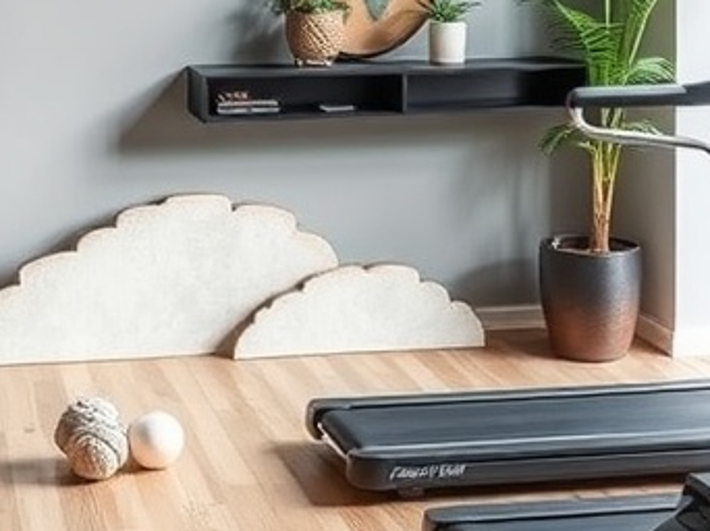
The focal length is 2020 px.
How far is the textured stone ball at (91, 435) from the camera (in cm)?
474.2
